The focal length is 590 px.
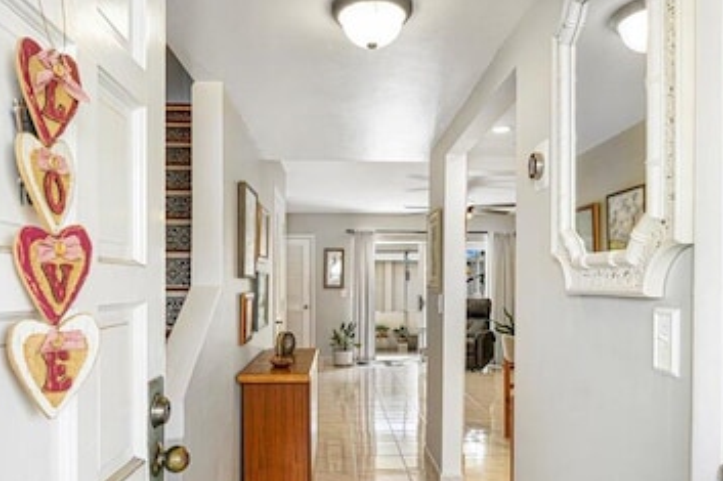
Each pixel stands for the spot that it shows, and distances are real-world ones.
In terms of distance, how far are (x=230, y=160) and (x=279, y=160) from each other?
1.65 metres

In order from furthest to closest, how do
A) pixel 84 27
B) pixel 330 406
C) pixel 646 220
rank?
pixel 330 406
pixel 646 220
pixel 84 27

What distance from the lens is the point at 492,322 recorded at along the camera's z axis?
9151 mm

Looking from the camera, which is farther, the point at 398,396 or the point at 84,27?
the point at 398,396

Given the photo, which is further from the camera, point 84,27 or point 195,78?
point 195,78

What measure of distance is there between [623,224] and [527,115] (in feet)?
2.72

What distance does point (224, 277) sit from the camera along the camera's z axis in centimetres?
294

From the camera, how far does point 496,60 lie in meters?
2.59

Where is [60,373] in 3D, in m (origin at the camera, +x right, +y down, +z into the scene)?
(-0.35, 0.16, 0.68)

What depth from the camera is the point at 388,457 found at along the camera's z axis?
4.35m

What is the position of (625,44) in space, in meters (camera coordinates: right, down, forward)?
(0.60, -0.44, 1.41)

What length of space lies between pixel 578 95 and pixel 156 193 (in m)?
1.14

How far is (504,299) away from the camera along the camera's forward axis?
935 cm

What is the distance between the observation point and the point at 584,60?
1.62 metres

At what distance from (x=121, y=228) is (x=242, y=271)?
2412 mm

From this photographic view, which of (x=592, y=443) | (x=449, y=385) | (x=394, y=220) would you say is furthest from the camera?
(x=394, y=220)

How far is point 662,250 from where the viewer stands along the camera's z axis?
117cm

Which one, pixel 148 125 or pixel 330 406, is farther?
pixel 330 406

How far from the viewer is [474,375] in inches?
336

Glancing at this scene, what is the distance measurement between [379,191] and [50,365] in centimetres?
672

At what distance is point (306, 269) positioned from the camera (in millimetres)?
9385

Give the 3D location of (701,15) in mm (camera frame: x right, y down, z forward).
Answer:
(587, -384, 1069)

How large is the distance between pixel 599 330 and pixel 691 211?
49 centimetres
